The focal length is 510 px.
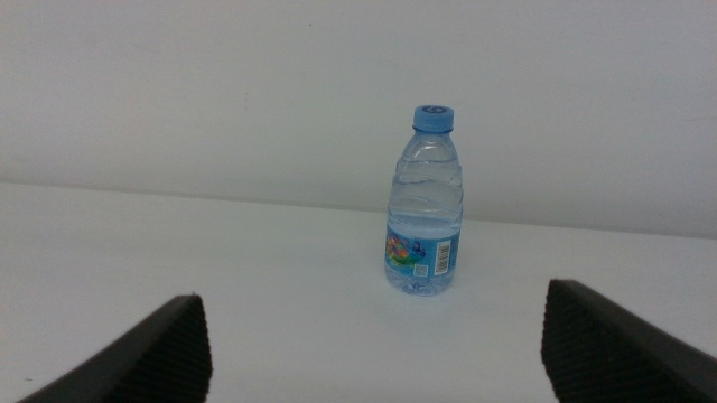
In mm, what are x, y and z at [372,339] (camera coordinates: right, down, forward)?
(18, 112, 417)

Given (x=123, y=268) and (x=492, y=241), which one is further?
(x=492, y=241)

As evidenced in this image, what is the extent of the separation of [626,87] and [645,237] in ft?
0.591

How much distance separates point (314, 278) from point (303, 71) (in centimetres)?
26.8

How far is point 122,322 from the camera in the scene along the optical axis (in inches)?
16.42

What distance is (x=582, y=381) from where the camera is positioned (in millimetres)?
102

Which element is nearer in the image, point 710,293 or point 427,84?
point 710,293

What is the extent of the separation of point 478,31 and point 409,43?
0.079 meters

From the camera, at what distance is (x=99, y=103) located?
656 mm

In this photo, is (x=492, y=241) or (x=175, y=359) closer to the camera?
(x=175, y=359)

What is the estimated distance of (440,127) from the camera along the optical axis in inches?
17.12

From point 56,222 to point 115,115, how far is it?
0.169m

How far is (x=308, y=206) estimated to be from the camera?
69.9cm

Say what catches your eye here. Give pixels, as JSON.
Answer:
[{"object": "water bottle", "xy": [426, 202]}]

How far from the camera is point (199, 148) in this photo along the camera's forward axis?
0.676 metres

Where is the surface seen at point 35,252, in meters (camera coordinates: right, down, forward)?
(-0.312, 0.048, 0.504)

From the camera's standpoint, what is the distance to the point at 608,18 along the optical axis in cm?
55.8

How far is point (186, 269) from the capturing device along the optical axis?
49.3 cm
